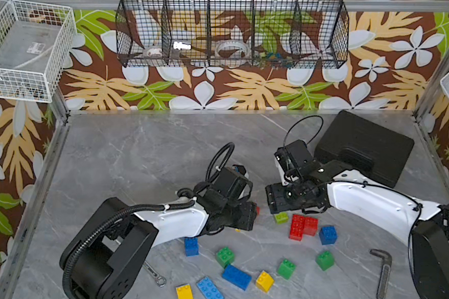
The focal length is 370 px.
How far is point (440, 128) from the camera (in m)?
1.177
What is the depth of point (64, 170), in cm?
109.6
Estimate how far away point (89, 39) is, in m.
1.054
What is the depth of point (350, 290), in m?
0.879
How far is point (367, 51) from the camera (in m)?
1.089
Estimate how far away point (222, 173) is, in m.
0.768
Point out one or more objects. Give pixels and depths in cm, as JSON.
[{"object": "blue square brick", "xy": [329, 234], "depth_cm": 92.9}, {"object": "red long brick", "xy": [301, 226], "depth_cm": 94.9}, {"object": "dark blue long brick", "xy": [242, 279], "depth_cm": 87.6}, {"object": "yellow square brick", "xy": [185, 294], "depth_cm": 84.7}, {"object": "black wire basket", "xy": [231, 26], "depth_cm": 99.6}, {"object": "grey metal file tool", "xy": [380, 294], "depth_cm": 86.3}]
